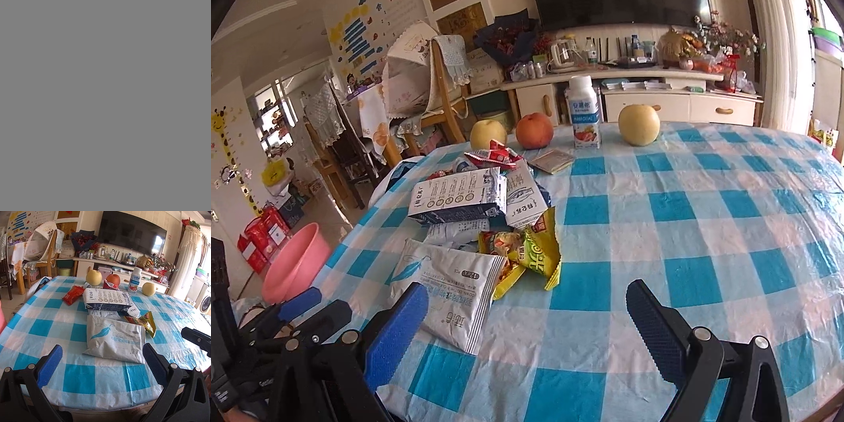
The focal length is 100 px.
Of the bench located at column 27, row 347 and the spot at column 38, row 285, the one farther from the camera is the spot at column 38, row 285.
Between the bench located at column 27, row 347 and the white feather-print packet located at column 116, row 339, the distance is 0.203m.
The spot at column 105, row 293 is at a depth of 0.282m.
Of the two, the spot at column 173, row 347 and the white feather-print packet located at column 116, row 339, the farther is the spot at column 173, row 347.
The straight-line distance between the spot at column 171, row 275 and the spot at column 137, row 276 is 1.801m.
